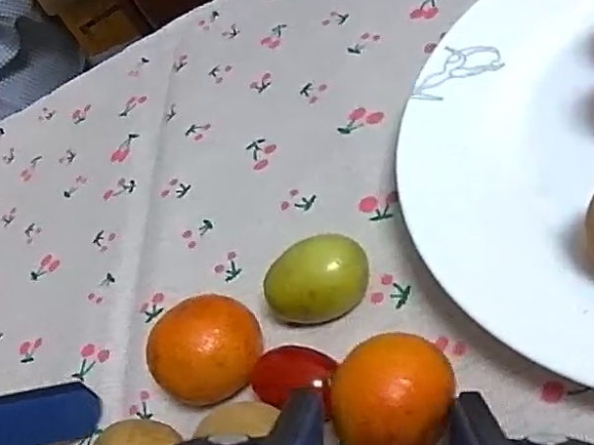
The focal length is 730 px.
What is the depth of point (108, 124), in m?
0.350
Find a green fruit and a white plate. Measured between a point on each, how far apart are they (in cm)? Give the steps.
Green fruit: at (314, 282), depth: about 20.3 cm
White plate: at (515, 128), depth: about 22.1 cm
Offset across the image: about 7.6 cm
Depth offset = 22.1 - 20.3 = 1.8 cm
Straight-line distance = sqrt(offset across the image^2 + depth offset^2) = sqrt(7.6^2 + 1.8^2) = 7.8 cm
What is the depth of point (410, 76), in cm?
27.2
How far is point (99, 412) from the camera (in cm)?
21.7
